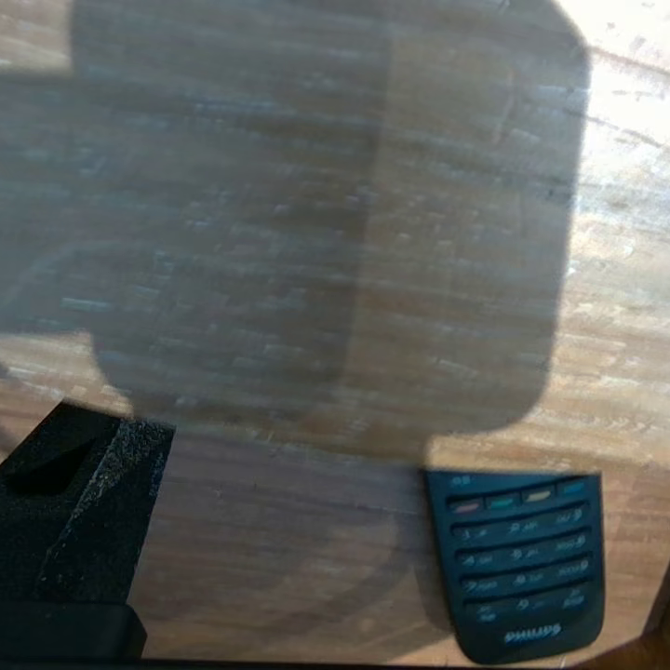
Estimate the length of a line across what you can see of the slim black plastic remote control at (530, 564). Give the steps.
Physical span ≈ 4.7 cm
Edge pixels: (440, 567), (603, 563)
Span in the image = √((603 - 440)² + (567 - 563)²) = 163 px
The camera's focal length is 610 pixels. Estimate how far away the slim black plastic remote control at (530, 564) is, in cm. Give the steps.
Depth = focal length · physical span / span in the image = 610 · 4.7 / 163 = 17.6 cm
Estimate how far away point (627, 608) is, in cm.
20.0
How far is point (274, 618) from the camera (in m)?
0.196
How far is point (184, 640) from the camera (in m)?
0.196
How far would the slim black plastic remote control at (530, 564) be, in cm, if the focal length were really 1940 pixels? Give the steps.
Depth = focal length · physical span / span in the image = 1940 · 4.7 / 163 = 55.9 cm
